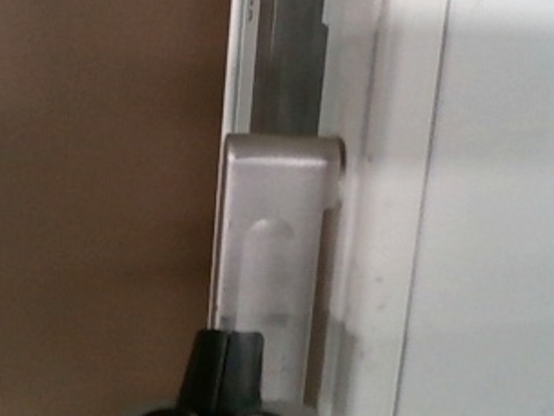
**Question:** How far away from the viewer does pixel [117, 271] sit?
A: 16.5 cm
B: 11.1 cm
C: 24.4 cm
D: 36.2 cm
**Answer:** D

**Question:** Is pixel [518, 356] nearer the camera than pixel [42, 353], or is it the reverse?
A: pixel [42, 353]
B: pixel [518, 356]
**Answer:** B

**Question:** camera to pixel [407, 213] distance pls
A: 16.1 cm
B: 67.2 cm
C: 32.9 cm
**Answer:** A

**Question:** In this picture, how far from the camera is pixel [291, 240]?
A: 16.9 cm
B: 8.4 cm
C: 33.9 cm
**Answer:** A

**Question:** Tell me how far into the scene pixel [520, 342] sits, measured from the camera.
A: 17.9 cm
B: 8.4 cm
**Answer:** A

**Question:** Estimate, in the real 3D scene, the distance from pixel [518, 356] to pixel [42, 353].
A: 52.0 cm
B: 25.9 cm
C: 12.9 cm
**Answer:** B

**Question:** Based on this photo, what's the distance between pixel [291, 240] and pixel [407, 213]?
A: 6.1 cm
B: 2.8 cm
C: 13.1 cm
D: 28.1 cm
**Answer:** B

